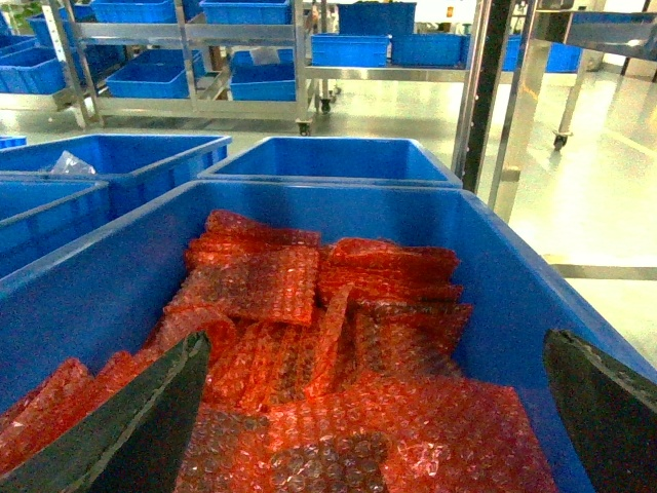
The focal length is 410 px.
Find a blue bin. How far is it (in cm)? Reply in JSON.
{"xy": [315, 159], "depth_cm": 95.8}
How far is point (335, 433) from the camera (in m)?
0.23
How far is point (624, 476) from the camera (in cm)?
7.6
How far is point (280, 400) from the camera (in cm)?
27.4
